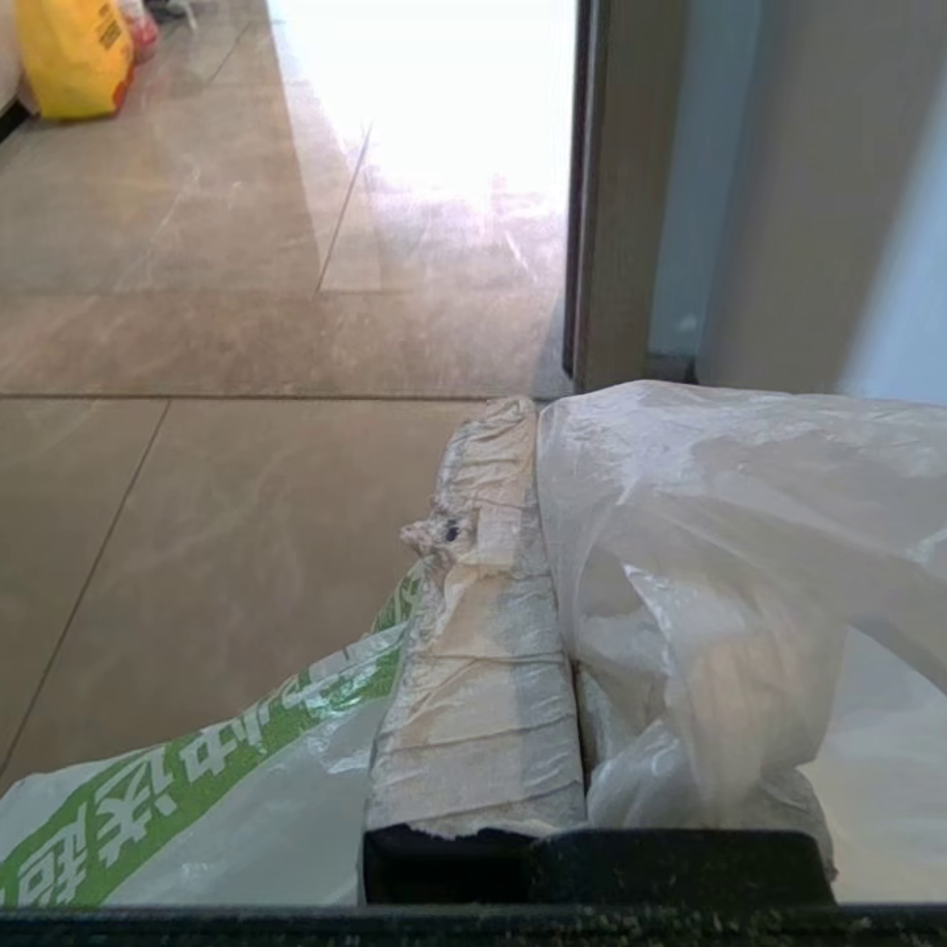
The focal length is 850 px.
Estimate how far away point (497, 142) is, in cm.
165.5
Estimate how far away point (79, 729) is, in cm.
81.3
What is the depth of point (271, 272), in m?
1.359
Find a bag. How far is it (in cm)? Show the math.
Pixel: (76, 44)
Edges: (23, 59), (133, 59)
Size in pixels = 133 - 23 = 110 px
True size ≈ 22.1 cm
Distance = focal length * true size / size in pixels = 850 * 22.1 / 110 = 170.8 cm
